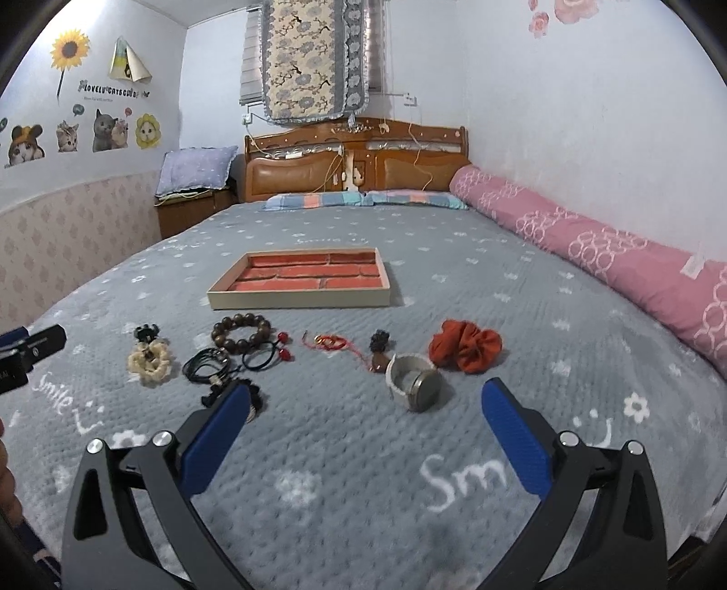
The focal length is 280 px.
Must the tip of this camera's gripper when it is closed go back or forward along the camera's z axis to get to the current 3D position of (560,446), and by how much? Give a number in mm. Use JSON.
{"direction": "back", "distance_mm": 71}

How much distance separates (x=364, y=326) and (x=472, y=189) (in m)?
1.520

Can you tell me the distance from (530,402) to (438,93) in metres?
2.384

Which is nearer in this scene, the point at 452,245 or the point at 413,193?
the point at 452,245

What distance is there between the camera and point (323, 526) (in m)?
0.153

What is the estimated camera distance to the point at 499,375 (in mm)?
301

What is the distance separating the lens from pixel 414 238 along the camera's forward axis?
2.975 feet

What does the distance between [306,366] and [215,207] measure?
75.21 inches

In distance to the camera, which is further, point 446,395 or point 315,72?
point 315,72

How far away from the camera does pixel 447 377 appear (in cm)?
30.9

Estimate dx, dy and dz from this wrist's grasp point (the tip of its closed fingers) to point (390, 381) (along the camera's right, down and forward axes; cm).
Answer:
(2.6, 5.2, 15.6)

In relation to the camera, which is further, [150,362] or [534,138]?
[534,138]

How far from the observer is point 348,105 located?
1710 mm

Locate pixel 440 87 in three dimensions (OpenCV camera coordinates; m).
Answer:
(0.617, -1.718, 1.753)

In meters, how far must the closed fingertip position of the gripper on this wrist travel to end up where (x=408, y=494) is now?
0.132

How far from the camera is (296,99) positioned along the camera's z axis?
172.3 centimetres

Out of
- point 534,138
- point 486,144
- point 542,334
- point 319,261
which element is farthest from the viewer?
point 486,144

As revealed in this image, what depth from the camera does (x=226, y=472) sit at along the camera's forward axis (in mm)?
186

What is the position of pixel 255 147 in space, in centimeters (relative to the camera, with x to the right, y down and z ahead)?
(-88.8, -122.8, 192.1)

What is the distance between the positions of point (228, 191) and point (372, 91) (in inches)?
54.29

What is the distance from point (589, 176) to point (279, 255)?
117.5 centimetres

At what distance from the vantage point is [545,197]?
1.080 meters

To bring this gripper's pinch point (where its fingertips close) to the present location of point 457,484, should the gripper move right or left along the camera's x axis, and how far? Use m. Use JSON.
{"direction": "right", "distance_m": 0.074}

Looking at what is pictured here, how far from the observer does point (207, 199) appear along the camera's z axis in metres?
1.728

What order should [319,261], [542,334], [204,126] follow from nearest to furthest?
1. [542,334]
2. [319,261]
3. [204,126]

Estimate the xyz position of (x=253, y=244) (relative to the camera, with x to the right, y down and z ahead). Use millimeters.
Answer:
(-373, -178, 877)

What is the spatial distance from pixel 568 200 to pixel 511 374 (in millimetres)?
1081
